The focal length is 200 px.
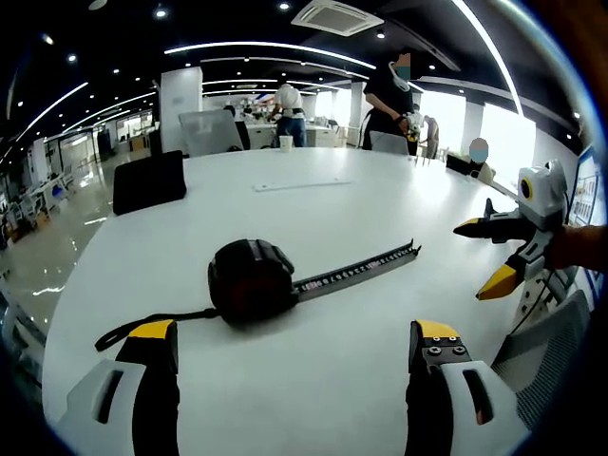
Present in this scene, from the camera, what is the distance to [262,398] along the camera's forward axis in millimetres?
131

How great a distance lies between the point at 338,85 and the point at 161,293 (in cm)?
707.7

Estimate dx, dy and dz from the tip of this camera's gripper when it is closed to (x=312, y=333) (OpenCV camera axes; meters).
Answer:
(0.010, 0.054, 0.080)

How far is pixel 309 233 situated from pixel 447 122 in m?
5.674

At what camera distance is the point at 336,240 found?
0.346 meters

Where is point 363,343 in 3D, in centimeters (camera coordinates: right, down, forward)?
(7.0, 12.3, 18.4)

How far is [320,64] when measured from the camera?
3696 millimetres

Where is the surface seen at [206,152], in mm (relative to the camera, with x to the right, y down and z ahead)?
(-555, -465, 1047)

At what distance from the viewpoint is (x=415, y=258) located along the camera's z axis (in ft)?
1.012

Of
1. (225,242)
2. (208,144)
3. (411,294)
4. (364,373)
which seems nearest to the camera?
(364,373)

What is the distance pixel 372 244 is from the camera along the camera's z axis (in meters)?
0.341

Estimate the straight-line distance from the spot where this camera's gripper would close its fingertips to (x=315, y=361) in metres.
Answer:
0.090

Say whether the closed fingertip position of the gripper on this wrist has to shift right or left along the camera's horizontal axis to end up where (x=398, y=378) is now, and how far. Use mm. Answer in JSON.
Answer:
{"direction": "right", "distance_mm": 98}

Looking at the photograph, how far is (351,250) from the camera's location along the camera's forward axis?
32.4 cm

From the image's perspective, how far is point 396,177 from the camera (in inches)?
29.58

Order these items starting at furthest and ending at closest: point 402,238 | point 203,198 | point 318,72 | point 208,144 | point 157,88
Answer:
point 318,72
point 157,88
point 208,144
point 203,198
point 402,238

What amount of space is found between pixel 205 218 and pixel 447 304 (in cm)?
46.6

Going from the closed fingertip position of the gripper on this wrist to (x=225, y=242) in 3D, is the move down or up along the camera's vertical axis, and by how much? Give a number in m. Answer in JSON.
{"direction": "up", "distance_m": 0.037}

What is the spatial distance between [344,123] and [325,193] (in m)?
6.242

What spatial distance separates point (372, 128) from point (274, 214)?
53.66 inches

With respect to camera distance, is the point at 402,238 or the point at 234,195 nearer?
the point at 402,238

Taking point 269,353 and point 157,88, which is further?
point 157,88

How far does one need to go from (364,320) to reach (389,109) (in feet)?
5.018

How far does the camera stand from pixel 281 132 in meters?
2.490

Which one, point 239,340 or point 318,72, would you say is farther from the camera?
point 318,72

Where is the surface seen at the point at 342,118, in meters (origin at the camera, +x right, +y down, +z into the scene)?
(1.383, -3.576, 5.603)

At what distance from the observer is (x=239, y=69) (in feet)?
13.045
